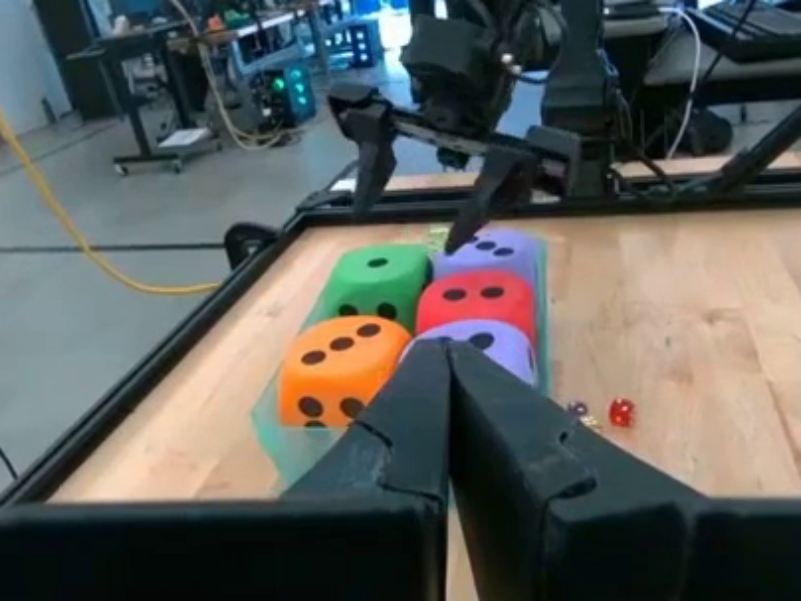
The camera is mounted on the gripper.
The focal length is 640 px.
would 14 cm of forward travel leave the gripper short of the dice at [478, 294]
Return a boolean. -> True
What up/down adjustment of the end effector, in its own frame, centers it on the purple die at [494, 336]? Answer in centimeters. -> Down: 12.7 cm
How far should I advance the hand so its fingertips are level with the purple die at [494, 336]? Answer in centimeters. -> 25.5 cm
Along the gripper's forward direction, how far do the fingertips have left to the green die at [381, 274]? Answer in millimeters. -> 383 mm
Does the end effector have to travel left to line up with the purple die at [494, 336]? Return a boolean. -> False
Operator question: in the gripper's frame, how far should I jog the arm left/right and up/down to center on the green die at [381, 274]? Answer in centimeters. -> Left: 1.3 cm, down: 13.9 cm
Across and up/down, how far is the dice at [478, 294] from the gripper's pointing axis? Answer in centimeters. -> Right: 5.6 cm, down: 13.0 cm
